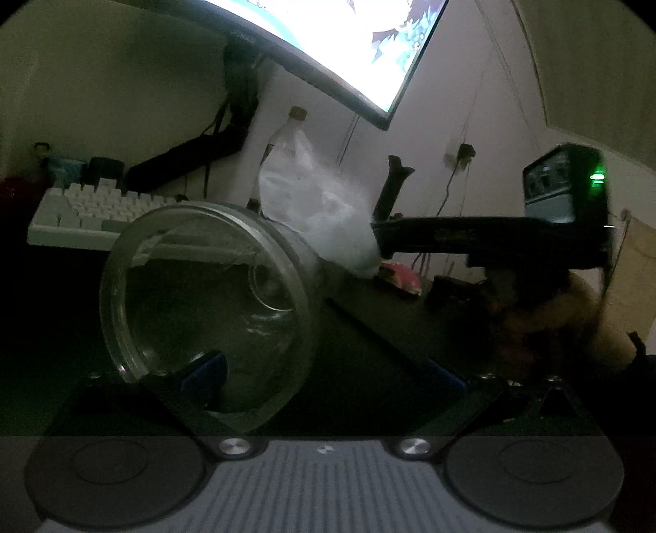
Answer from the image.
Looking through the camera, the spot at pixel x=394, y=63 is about 0.40 metres away.
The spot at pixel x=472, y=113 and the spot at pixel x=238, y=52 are 1.08 metres apart.
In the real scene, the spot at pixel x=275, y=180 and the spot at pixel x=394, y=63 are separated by 0.39 metres, point to point.
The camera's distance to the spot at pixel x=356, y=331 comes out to 0.30 metres.
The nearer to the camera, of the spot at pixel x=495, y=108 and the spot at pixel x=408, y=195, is the spot at pixel x=408, y=195.
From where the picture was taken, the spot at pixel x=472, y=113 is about 1.05 metres away.
